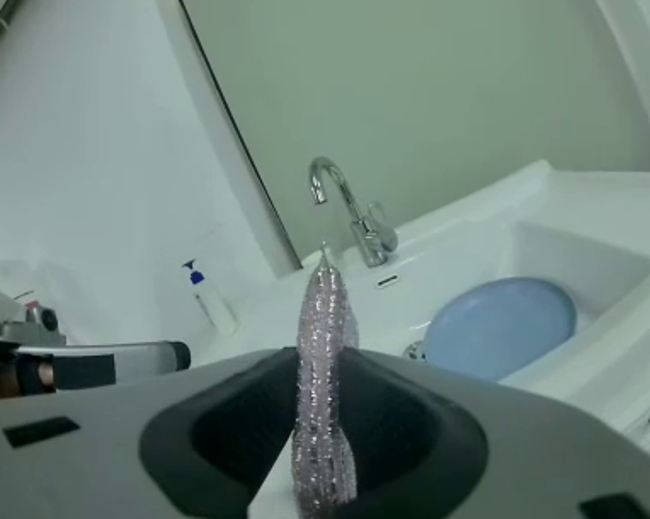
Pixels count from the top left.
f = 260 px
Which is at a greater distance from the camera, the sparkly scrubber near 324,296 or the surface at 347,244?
Farther: the surface at 347,244

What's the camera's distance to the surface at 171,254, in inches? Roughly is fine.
Looks like 26 in.

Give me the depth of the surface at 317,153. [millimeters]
It's roughly 698 mm from the lens.

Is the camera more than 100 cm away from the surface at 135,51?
no

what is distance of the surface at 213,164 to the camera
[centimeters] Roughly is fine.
58 cm.

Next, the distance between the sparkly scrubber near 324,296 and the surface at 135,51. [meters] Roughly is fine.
It comes to 0.91 m.

